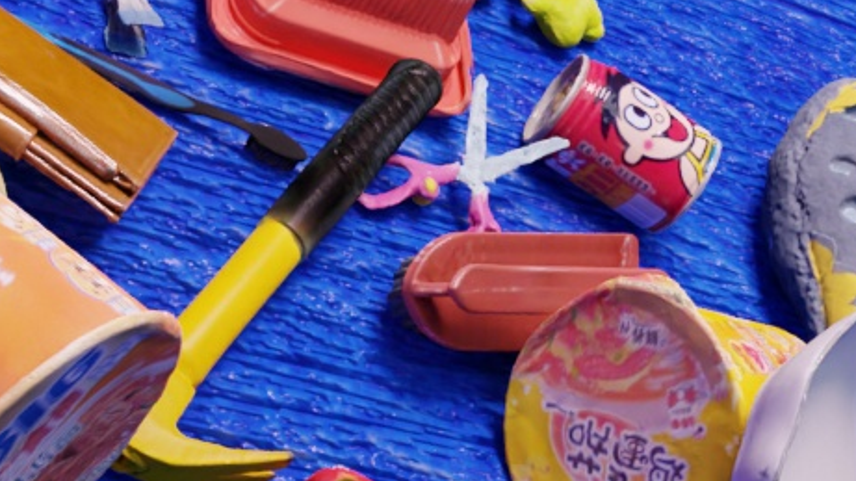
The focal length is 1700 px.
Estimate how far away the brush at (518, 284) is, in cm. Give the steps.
Opposite edges: (403, 268), (636, 273)
Actual size across the view ≈ 11.6 cm
Size in pixels = √((636 − 403)² + (273 − 268)²) = 233 px
Depth = focal length × actual size / size in pixels = 1700 × 11.6 / 233 = 84.6 cm
